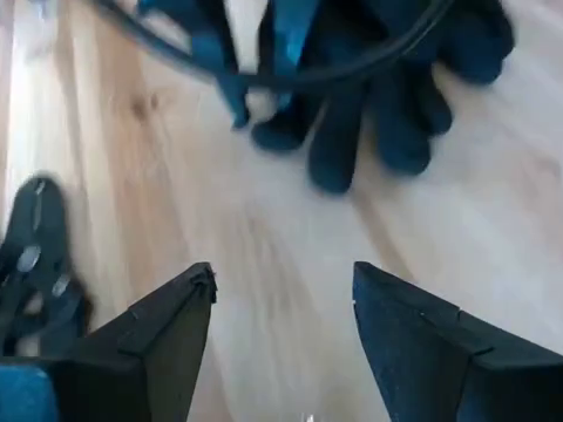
[INFO] nearest pick (the surface at column 100, row 263, the surface at column 70, row 97): the surface at column 100, row 263
[INFO] camera range to the surface at column 409, row 142: 17.9 centimetres
[INFO] the surface at column 246, row 114 depth value: 20.4 centimetres
[INFO] estimated depth of the surface at column 344, row 346: 14.7 centimetres
[INFO] Distance (the surface at column 127, row 280, the surface at column 413, row 272): 12.3 centimetres
[INFO] camera depth of the surface at column 127, row 280: 16.2 centimetres
[INFO] the surface at column 413, row 272 observed depth: 16.3 centimetres
